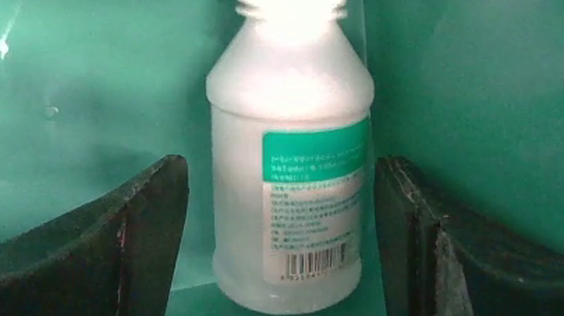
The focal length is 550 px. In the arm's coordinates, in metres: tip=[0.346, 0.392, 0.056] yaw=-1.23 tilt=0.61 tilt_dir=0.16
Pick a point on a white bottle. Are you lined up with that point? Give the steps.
White bottle: at (288, 85)
Where the gripper would land if lowered vertically: (280, 165)
Gap right in the image ≈ 0.001 m
Gap up in the image ≈ 0.026 m
Image right, in the arm's axes = (cos(yaw), sin(yaw)) = (cos(-1.23), sin(-1.23)) = (0.334, -0.942)
Image up, in the arm's axes = (-sin(yaw), cos(yaw)) = (0.942, 0.334)
Move = gap right * image right + gap up * image up = 0.001 * (0.334, -0.942) + 0.026 * (0.942, 0.334) = (0.025, 0.008) m
Goal = tip + move = (0.346, 0.392) + (0.025, 0.008) = (0.371, 0.400) m
Distance to move = sqrt(0.025^2 + 0.008^2) = 0.026 m
Lined up (within 0.02 m)? 0.026 >= 0.02, so no
